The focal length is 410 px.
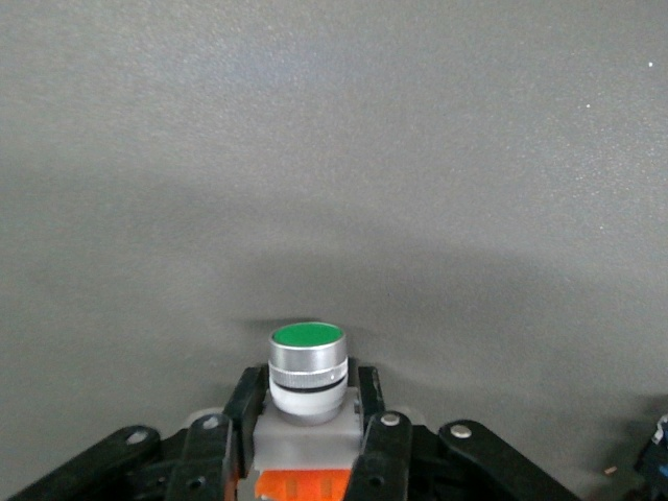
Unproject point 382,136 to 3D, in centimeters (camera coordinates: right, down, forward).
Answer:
(1.7, -4.4, 14.8)

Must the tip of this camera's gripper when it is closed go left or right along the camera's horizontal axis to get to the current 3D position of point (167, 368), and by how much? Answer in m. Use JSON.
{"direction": "left", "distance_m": 0.060}

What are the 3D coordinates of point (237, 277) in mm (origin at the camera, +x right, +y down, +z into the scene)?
(-39, 9, 158)

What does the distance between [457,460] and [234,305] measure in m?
0.10

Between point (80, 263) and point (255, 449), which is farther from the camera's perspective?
point (80, 263)

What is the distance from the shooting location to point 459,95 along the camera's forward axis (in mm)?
146

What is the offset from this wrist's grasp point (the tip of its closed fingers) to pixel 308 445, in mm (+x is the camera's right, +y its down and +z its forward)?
(1, 0, -33)

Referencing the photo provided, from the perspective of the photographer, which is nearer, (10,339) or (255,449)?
(255,449)

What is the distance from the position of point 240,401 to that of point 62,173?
108 mm

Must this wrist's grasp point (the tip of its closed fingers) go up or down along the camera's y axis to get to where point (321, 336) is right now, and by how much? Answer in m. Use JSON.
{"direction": "up", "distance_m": 0.034}

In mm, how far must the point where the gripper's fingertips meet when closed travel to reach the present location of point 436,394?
52

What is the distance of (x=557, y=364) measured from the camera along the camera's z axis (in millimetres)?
166

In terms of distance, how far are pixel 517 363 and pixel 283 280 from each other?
0.10 meters

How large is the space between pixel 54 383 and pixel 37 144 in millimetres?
96

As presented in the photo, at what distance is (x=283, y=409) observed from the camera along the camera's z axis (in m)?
0.14

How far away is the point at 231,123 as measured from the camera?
14.7 centimetres

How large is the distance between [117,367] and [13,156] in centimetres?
9.0

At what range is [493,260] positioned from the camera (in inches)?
6.19

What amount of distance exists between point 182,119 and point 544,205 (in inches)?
5.47

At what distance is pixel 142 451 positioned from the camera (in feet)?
0.34

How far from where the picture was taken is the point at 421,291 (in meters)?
0.16

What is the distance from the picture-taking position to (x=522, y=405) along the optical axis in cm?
16.9

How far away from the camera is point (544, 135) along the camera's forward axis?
0.15 metres

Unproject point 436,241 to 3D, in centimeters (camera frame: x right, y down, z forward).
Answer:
(3.8, -0.5, 15.6)
